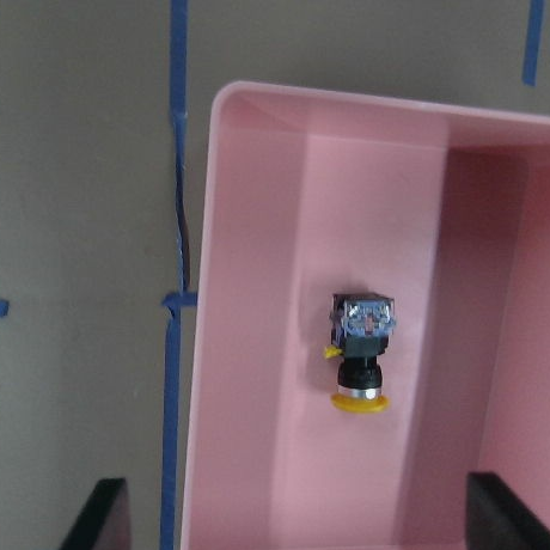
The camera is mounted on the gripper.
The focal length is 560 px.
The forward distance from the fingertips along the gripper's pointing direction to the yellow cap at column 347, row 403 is 0.20m.
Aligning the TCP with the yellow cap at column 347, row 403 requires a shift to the right.
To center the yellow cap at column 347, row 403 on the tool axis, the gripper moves 0.05m to the right and 0.04m down.
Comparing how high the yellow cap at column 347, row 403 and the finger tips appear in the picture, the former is higher.
